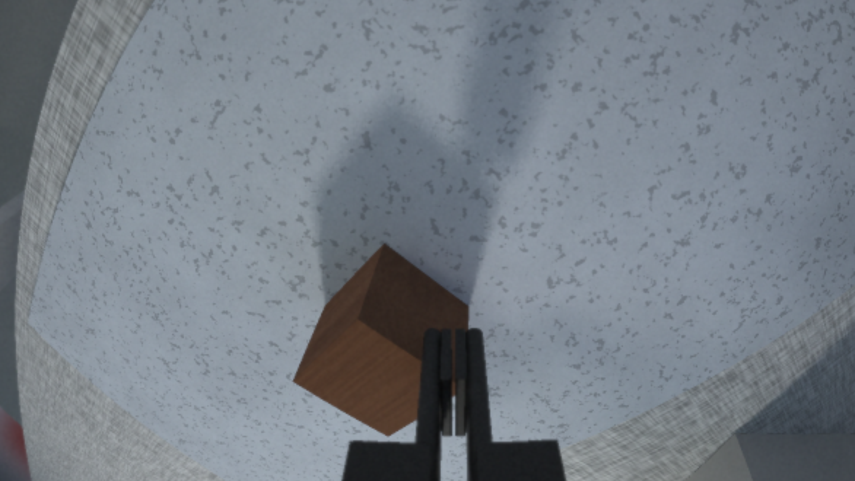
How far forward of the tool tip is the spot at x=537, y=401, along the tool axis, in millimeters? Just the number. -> 40
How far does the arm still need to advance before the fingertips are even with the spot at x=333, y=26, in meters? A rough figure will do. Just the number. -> 0.03
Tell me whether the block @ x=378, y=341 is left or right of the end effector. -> left
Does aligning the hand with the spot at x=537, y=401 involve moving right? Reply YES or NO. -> YES
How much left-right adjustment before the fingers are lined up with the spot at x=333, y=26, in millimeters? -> 31 left
